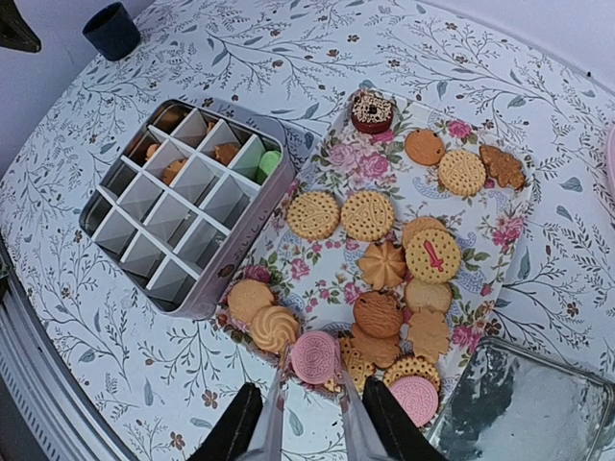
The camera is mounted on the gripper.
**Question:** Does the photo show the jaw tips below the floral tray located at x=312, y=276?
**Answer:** Yes.

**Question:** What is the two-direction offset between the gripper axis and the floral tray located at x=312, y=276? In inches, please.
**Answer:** Move 0.1 in right and 2.9 in down.

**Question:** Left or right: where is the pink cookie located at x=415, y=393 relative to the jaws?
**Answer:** The answer is right.

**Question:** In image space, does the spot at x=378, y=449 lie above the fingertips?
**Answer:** No.

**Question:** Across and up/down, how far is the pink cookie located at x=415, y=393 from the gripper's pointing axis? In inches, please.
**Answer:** It's 3.2 in right and 4.9 in down.

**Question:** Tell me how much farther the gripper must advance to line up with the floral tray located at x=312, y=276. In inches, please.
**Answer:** Something like 7.1 in.

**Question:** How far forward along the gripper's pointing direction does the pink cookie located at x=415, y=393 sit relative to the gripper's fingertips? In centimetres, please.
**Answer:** 8.5 cm in the pointing direction.

